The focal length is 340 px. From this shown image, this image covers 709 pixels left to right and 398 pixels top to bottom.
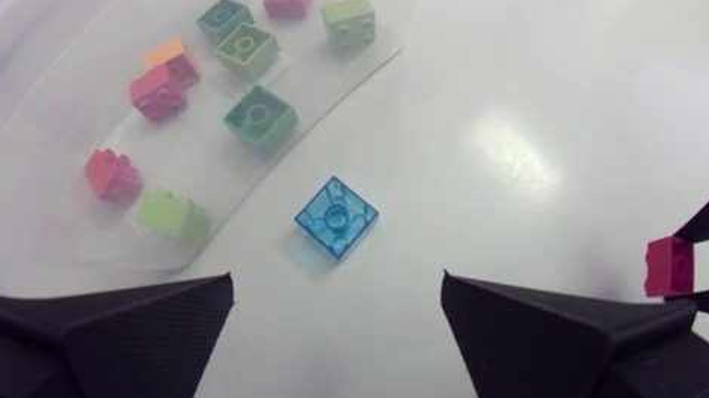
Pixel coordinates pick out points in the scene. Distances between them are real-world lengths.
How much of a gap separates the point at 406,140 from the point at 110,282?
22.2 centimetres

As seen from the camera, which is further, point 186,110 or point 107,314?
point 186,110

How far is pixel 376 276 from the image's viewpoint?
0.614 ft

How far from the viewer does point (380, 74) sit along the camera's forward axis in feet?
0.735

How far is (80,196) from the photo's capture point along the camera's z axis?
7.6 centimetres

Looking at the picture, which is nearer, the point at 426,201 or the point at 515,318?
the point at 515,318

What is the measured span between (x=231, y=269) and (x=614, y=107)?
0.311m

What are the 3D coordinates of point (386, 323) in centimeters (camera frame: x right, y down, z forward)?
(1.8, 6.9, 18.0)

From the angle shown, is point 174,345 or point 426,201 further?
point 426,201

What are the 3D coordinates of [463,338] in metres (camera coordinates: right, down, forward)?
(0.032, 0.041, 0.091)

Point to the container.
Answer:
(18,39)

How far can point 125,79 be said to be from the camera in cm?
6.5

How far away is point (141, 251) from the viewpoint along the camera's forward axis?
0.413 ft

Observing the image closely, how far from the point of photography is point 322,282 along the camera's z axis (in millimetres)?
187

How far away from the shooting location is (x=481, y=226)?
19.3 centimetres

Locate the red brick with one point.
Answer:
(669, 264)

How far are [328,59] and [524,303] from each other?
0.138 metres

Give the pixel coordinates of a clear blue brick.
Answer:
[337,219]

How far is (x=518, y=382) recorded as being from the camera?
65 millimetres

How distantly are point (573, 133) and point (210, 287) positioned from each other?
24.4 cm
